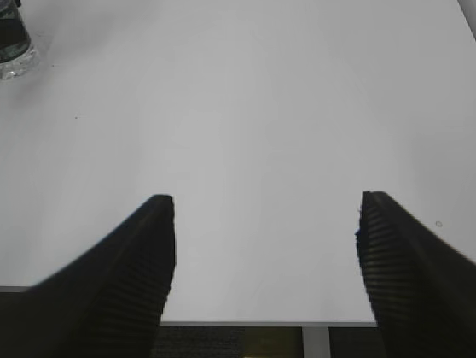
the bottle at (12, 38) left-right offset = 9.8 in left.
camera range to the bottle at (12, 38) = 16.5 in.
